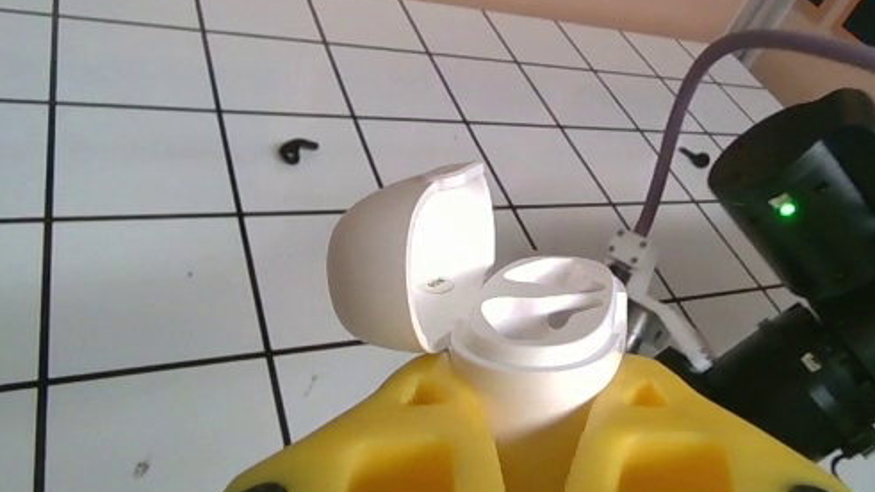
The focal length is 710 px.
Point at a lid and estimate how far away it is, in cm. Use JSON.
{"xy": [410, 261], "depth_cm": 8.6}
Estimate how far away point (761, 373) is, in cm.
29.4
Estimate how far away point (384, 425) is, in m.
0.073
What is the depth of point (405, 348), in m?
0.088
